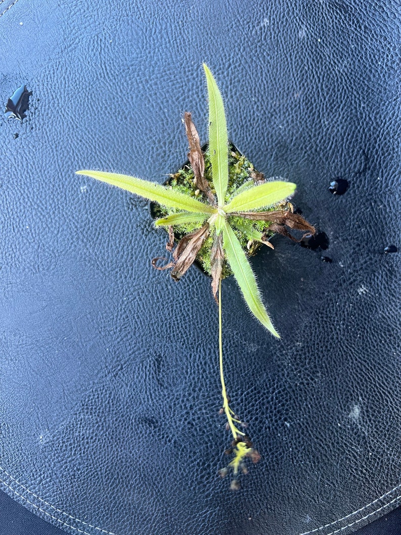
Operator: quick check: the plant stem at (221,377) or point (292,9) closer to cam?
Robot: the plant stem at (221,377)
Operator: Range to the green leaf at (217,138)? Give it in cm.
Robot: The depth is 25.9 cm.
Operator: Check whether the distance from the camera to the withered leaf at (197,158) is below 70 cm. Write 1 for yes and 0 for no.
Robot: 1
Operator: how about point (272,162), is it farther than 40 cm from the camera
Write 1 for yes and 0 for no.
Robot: 0
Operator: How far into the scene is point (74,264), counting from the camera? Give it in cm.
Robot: Estimated at 34.1 cm.
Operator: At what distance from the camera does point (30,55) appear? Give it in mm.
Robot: Its depth is about 343 mm.
